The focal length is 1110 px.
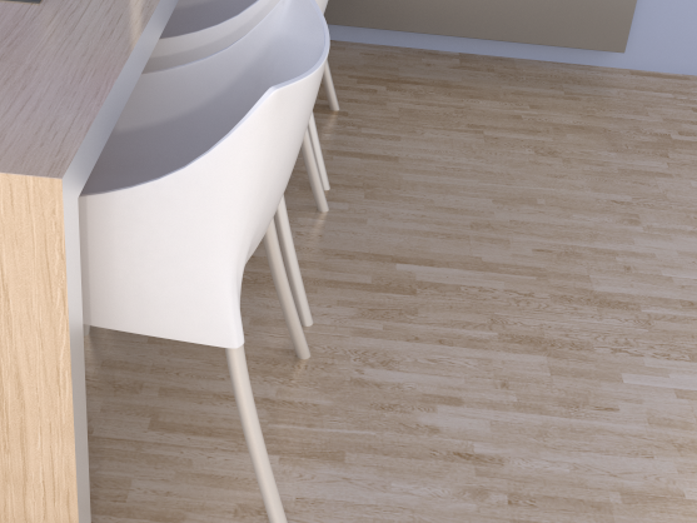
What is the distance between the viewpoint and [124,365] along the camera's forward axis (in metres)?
2.19

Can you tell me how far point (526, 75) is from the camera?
11.8ft

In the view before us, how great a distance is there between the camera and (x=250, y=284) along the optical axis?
2463mm

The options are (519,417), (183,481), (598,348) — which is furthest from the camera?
(598,348)

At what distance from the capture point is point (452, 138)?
3.17m

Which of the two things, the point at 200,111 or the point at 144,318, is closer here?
the point at 144,318

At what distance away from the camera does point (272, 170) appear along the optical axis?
1580mm

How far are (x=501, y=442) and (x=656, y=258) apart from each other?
2.76ft

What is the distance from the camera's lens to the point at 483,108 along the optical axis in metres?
3.36

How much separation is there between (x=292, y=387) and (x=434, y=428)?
0.95 feet

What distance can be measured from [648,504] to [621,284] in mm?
714

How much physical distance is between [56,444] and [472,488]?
0.77 meters

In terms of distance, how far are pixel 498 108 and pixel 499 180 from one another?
18.3 inches

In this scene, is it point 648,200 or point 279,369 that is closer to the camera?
point 279,369

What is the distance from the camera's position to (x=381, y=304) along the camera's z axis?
244 cm

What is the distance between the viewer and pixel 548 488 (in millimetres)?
2014

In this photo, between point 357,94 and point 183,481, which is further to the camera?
point 357,94

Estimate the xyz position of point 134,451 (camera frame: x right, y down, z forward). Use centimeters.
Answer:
(-38, 34, 199)

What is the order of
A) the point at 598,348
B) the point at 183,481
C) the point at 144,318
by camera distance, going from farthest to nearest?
the point at 598,348, the point at 183,481, the point at 144,318

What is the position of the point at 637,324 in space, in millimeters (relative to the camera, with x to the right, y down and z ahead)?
(636, 139, 2475)

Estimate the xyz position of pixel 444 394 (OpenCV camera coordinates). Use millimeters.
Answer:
(190, 263, 2206)

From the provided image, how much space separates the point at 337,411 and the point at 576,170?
1256 mm

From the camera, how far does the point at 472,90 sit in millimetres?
3461
